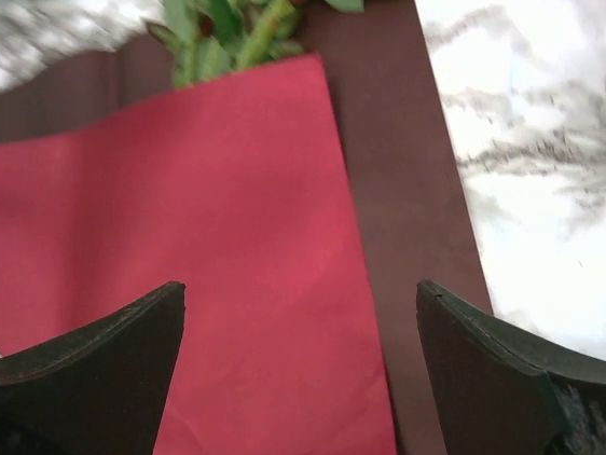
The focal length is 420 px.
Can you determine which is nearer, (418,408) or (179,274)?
(418,408)

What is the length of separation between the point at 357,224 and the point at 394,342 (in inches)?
3.14

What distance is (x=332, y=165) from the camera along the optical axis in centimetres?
29.4

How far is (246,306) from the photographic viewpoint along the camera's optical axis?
0.969 feet

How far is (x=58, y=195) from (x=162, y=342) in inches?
10.25

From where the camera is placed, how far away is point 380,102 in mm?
295

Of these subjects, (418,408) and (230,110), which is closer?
(418,408)

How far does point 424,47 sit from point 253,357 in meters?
0.24

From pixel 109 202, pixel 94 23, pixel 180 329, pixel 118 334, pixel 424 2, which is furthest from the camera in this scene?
pixel 94 23

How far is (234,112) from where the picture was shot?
29.6 centimetres

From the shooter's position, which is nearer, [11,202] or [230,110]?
[230,110]

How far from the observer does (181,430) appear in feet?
0.96

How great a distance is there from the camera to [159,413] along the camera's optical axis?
12.5 cm

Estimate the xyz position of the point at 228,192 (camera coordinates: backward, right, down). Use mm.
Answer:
(-303, -53, -25)

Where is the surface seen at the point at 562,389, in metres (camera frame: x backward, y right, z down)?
(-0.059, 0.037, 0.023)

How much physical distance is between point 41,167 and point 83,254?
8.0 cm

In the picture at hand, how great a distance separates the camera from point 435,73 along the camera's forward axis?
0.29 metres

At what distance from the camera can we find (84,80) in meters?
0.39

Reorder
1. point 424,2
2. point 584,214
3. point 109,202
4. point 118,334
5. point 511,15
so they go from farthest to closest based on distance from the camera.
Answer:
point 109,202 → point 424,2 → point 511,15 → point 584,214 → point 118,334

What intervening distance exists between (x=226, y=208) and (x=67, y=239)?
132mm

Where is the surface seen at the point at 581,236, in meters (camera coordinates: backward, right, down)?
(-0.243, 0.164, 0.005)

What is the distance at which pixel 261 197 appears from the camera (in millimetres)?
300

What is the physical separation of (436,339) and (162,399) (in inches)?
3.31
